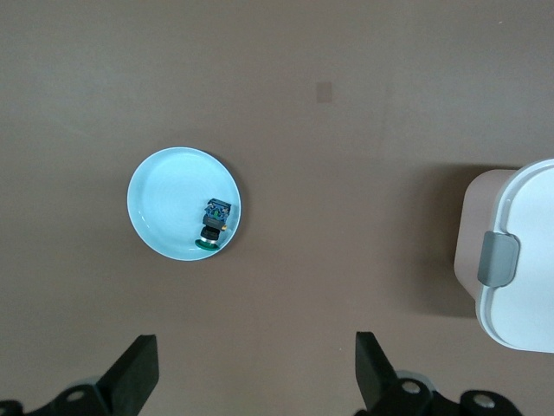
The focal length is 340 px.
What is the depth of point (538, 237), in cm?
37.6
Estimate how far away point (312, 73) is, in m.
0.50
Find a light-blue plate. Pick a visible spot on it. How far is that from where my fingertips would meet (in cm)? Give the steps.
Where the fingertips would meet: pixel (258, 338), depth ≈ 16.4 cm
Light-blue plate: pixel (171, 186), depth ≈ 54.7 cm
Forward = object depth − fingertip depth = 54.7 − 16.4 = 38.3 cm
Right of the fingertips ≈ -16.6 cm
Down from the fingertips ≈ -10.3 cm
Total distance = √(forward² + right² + down²) = √(38.3² + (-16.6)² + (-10.3)²) = 43.0 cm
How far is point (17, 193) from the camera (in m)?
0.57
